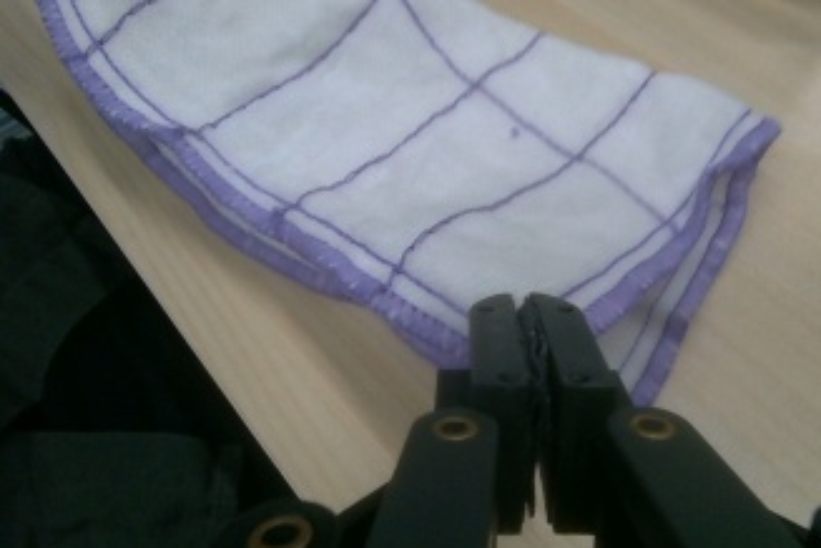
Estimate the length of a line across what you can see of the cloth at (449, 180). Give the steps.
True size ≈ 23.9 cm
Opposite edges: (54, 41), (714, 274)
Size in pixels = √((714 − 54)² + (274 − 41)²) = 700 px
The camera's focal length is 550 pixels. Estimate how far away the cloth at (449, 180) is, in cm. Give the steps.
Distance = focal length × true size ÷ size in pixels = 550 × 23.9 ÷ 700 = 18.8 cm
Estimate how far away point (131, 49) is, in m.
0.195
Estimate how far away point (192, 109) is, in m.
0.184
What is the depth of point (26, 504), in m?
0.235
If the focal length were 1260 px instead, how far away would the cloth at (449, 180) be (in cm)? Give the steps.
Distance = focal length × true size ÷ size in pixels = 1260 × 23.9 ÷ 700 = 43.0 cm
